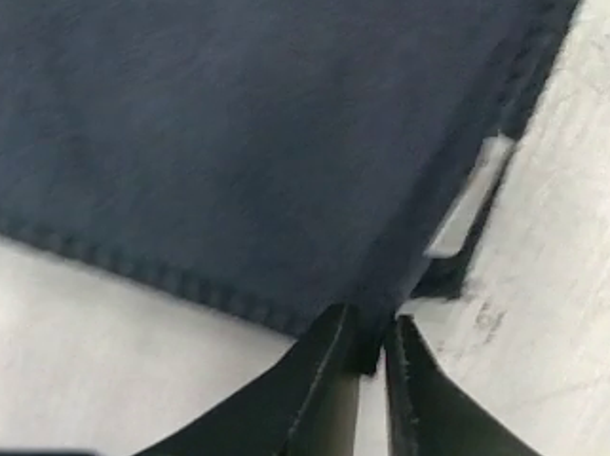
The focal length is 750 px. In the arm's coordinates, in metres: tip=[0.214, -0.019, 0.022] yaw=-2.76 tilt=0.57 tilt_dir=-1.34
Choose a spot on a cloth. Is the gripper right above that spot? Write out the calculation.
Cloth: pixel (198, 40)
Going straight down, the gripper lands at: (366, 304)
Error right in the picture ≈ -0.032 m
Error up in the picture ≈ 0.055 m
Picture right, in the arm's axes = (cos(yaw), sin(yaw)) = (cos(-2.76), sin(-2.76)) = (-0.928, -0.372)
Picture up, in the arm's axes = (-sin(yaw), cos(yaw)) = (0.372, -0.928)
Move = error right × picture right + error up × picture up = -0.032 × (-0.928, -0.372) + 0.055 × (0.372, -0.928) = (0.050, -0.039) m
Target = tip + move = (0.214, -0.019) + (0.050, -0.039) = (0.264, -0.058) m
Length of the move = √(0.050² + (-0.039)²) = 0.063 m
Lined up (within 0.02 m)? 0.063 ≥ 0.02, so no
